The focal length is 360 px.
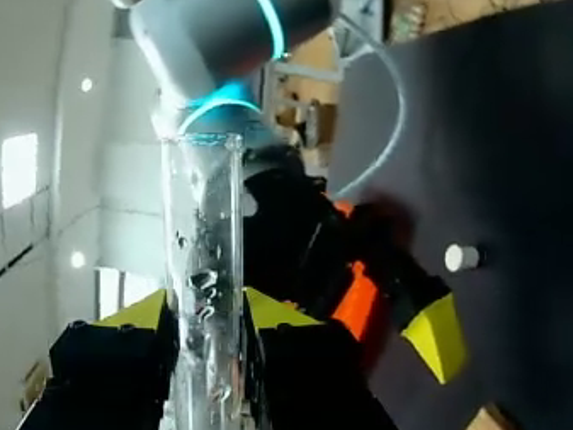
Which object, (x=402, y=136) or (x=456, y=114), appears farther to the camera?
(x=402, y=136)

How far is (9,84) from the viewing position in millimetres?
2105

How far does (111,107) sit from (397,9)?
4276 millimetres

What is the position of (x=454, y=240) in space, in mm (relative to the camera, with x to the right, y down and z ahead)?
(166, 30, 328)

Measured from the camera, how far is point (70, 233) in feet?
12.899

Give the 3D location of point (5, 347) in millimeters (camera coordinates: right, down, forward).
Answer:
(-2451, 1381, 2447)

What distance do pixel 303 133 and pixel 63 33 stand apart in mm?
2733

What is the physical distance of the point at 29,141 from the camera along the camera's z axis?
2.628m

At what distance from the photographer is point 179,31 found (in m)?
0.228

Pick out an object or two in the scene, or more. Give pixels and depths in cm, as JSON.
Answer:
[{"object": "test tube", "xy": [203, 276], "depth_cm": 9.5}]

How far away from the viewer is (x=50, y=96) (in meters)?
2.921

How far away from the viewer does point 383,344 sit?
42.3 centimetres

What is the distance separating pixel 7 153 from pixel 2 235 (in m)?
0.714

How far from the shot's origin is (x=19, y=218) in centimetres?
265.6

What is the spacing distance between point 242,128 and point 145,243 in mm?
5385

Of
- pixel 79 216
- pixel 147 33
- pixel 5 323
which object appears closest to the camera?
pixel 147 33

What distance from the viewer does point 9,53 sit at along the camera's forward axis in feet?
6.509

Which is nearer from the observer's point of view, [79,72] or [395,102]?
[395,102]
